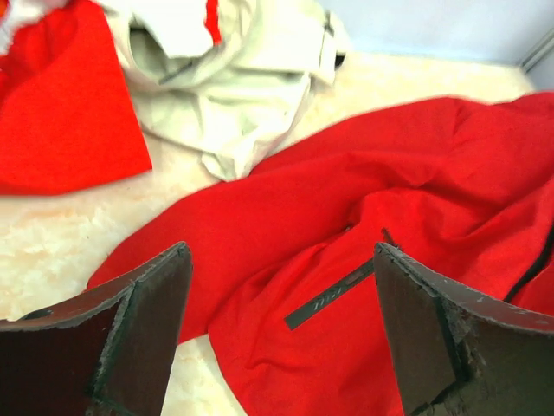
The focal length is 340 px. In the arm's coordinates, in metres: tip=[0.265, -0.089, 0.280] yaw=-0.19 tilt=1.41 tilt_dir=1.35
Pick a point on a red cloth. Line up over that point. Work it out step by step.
Red cloth: pixel (286, 225)
Going straight down, the gripper lands at: (235, 340)
Offset right in the picture: about 0.053 m
Offset up in the picture: about 0.142 m
Picture right, in the arm's axes = (cos(yaw), sin(yaw)) = (cos(-0.19), sin(-0.19)) = (0.982, -0.189)
Picture up, in the arm's axes = (-sin(yaw), cos(yaw)) = (0.189, 0.982)
Move = offset right * picture right + offset up * picture up = 0.053 * (0.982, -0.189) + 0.142 * (0.189, 0.982) = (0.079, 0.129) m
New position = tip + move = (0.265, -0.089) + (0.079, 0.129) = (0.344, 0.040) m
Distance to move = sqrt(0.079^2 + 0.129^2) = 0.151 m
Lined up to begin with (within 0.02 m)? 0.151 >= 0.02, so no
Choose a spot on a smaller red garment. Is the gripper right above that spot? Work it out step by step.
Smaller red garment: pixel (61, 121)
Going straight down, the gripper lands at: (235, 340)
Offset right in the picture: about -0.217 m
Offset up in the picture: about 0.213 m
Picture right, in the arm's axes = (cos(yaw), sin(yaw)) = (cos(-0.19), sin(-0.19)) = (0.982, -0.189)
Picture up, in the arm's axes = (-sin(yaw), cos(yaw)) = (0.189, 0.982)
Move = offset right * picture right + offset up * picture up = -0.217 * (0.982, -0.189) + 0.213 * (0.189, 0.982) = (-0.173, 0.250) m
New position = tip + move = (0.265, -0.089) + (-0.173, 0.250) = (0.092, 0.161) m
Distance to move = sqrt((-0.173)^2 + 0.250^2) = 0.304 m
Lined up (within 0.02 m)? 0.304 >= 0.02, so no
